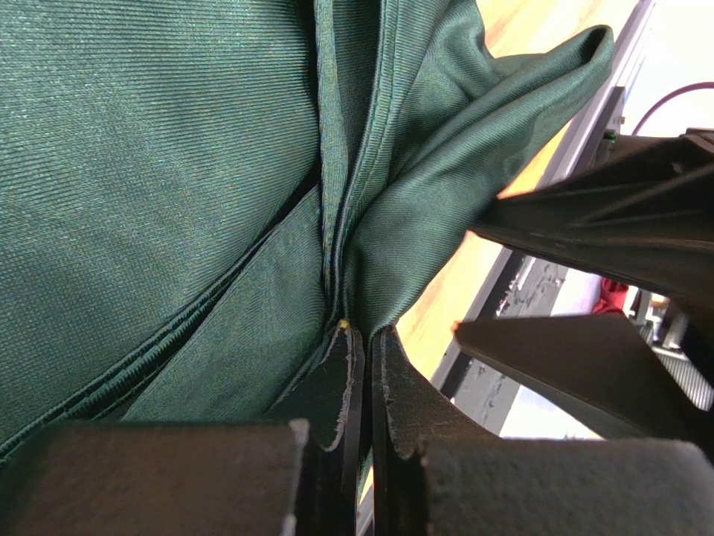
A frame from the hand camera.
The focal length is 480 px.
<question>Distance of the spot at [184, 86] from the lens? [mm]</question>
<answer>The depth is 97 mm.</answer>
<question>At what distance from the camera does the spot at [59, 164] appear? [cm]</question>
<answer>It's roughly 8.2 cm from the lens.</answer>
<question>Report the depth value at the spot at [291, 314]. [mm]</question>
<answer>Maybe 137 mm.</answer>
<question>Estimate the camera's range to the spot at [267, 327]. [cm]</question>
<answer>13.0 cm, roughly.</answer>
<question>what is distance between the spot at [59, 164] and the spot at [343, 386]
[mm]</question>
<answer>~63 mm</answer>
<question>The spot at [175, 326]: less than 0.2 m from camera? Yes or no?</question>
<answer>yes</answer>
